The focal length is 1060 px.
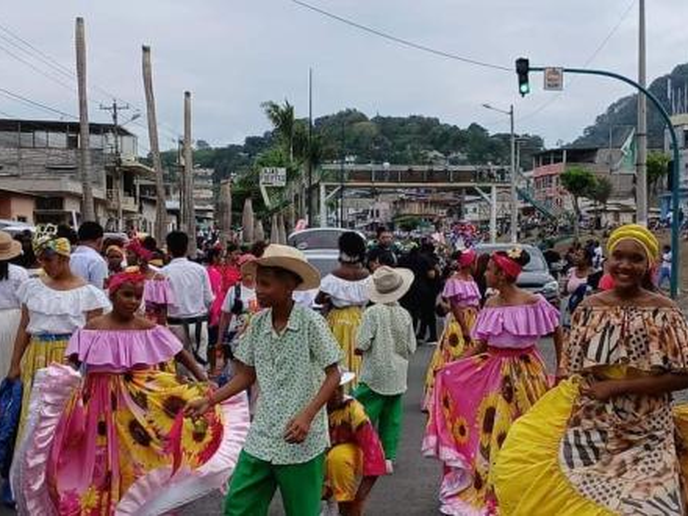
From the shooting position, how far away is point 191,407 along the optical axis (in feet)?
18.0

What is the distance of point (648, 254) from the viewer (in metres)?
4.84

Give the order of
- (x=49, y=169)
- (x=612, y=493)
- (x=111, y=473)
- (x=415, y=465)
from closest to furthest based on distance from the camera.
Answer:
(x=612, y=493) → (x=111, y=473) → (x=415, y=465) → (x=49, y=169)

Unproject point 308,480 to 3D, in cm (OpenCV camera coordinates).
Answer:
(-17, 110, 522)

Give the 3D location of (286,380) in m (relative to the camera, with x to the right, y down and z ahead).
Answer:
(-0.28, 0.61, 5.23)

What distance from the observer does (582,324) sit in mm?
4858

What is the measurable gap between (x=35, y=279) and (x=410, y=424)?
4598 mm

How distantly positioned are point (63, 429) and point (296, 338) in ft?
5.68

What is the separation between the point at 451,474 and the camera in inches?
297

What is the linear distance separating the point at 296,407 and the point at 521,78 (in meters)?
20.8

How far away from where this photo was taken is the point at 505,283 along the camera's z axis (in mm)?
7401

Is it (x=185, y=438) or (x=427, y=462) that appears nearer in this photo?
(x=185, y=438)

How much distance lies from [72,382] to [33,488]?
650mm

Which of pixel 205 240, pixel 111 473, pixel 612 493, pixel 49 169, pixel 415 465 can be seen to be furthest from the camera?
pixel 49 169

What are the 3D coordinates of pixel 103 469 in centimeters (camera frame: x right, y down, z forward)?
(-136, 120, 604)

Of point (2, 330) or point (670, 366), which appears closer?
point (670, 366)

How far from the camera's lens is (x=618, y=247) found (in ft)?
15.9

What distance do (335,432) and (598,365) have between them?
2027 mm

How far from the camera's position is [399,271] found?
29.4 ft

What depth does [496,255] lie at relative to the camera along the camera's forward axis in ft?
24.8

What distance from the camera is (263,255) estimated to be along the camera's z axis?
210 inches

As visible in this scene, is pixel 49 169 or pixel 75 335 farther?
pixel 49 169

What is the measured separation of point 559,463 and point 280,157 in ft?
192
